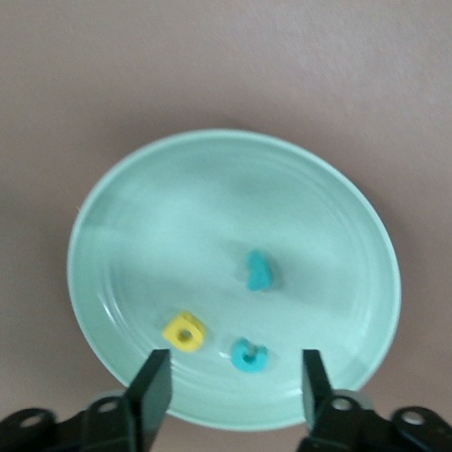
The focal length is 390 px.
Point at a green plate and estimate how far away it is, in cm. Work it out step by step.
Position in the image: (171, 223)
Opposite edges: (68, 279), (399, 279)
Apparent size = 399 - 68 = 331 px
Physical size: about 19.4 cm
Depth = focal length * physical size / apparent size = 390 * 19.4 / 331 = 22.9 cm
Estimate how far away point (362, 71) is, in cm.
20.7
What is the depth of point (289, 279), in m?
0.25
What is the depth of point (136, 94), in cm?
22.2
